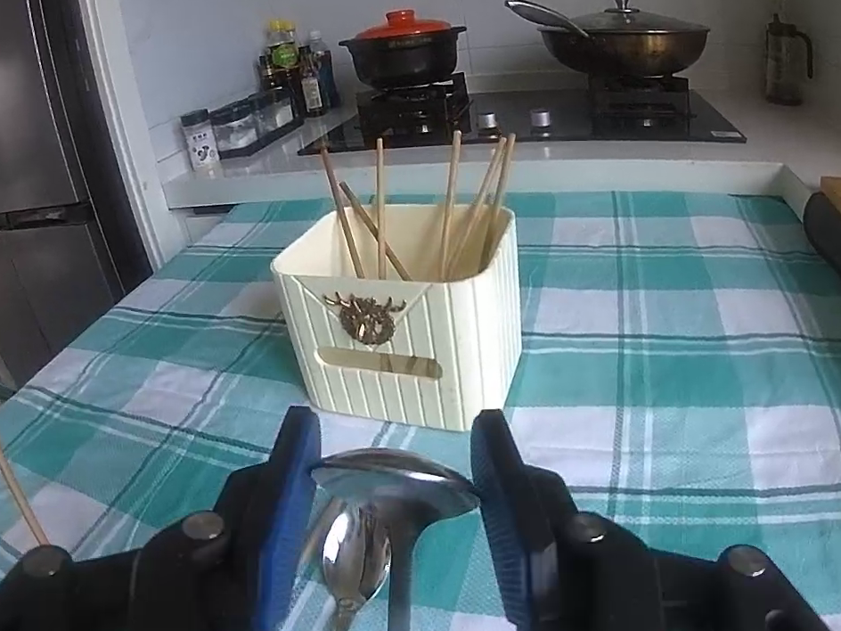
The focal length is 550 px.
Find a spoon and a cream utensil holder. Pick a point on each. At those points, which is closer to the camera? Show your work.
Spoon: pixel (355, 546), depth: about 28.9 cm
Cream utensil holder: pixel (428, 353), depth: about 35.9 cm
Depths: 28.9 < 35.9
Closer: spoon
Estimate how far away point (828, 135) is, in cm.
68.8
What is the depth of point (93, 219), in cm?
98.2
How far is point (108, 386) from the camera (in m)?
0.502
